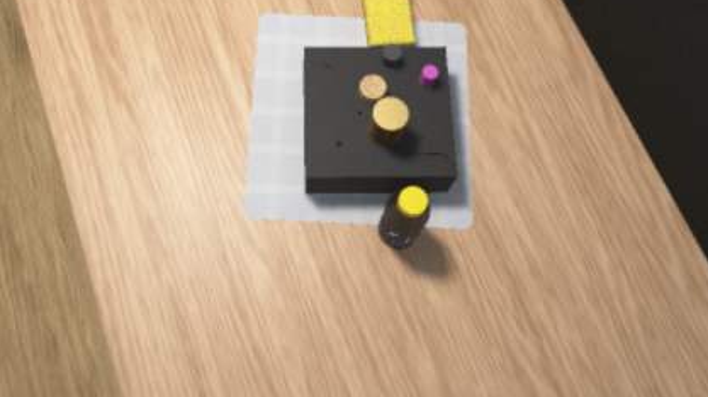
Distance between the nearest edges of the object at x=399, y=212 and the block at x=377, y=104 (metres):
0.021
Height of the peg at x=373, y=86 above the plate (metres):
0.013
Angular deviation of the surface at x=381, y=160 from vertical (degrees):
90
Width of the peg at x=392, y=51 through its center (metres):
0.023
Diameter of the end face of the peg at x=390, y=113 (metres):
0.040
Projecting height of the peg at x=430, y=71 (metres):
0.024
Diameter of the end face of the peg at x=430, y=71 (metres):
0.018
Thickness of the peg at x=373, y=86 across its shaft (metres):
0.031
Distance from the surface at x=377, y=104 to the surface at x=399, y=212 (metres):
0.125
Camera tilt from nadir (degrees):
17
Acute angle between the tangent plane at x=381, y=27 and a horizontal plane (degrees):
0
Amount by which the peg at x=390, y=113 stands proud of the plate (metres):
0.054
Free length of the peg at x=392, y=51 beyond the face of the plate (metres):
0.021
